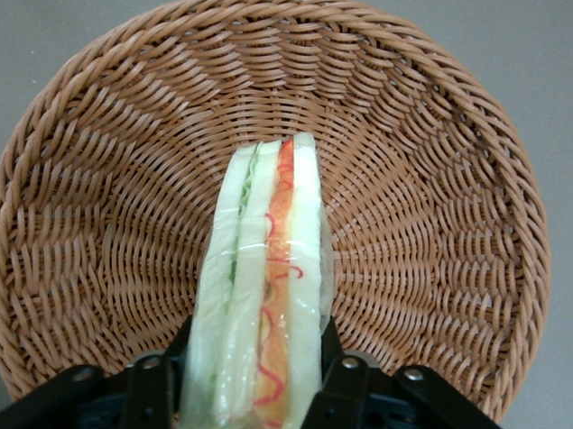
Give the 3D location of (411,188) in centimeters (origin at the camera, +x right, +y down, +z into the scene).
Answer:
(7.8, -1.6, 21.8)

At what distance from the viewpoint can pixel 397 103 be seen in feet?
0.643

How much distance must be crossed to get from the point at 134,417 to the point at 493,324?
0.190 m

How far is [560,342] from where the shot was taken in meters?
0.252

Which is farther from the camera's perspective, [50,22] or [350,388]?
[50,22]

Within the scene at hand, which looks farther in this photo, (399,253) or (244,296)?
(399,253)

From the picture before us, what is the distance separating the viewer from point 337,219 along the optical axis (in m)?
0.224

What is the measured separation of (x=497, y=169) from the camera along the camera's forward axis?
18.0cm

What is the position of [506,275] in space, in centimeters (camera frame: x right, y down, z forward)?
(12.1, 3.4, 19.0)

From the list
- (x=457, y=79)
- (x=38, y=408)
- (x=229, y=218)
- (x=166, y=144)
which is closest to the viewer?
(x=38, y=408)

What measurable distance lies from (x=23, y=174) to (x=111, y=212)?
53 millimetres

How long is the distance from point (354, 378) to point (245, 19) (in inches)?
6.50

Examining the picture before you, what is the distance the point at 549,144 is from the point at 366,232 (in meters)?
0.143

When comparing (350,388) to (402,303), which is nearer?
(350,388)

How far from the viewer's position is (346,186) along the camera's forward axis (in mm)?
221

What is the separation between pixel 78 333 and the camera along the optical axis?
0.208m

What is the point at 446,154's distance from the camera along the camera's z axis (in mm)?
200

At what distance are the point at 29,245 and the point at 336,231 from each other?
0.174 meters

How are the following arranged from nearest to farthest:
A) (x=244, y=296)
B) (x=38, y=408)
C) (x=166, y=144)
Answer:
(x=38, y=408), (x=244, y=296), (x=166, y=144)

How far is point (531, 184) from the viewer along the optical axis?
177 mm

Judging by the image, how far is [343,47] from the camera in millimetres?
180

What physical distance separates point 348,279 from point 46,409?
16.9 cm

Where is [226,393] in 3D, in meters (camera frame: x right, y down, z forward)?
(-0.020, 0.060, 0.115)
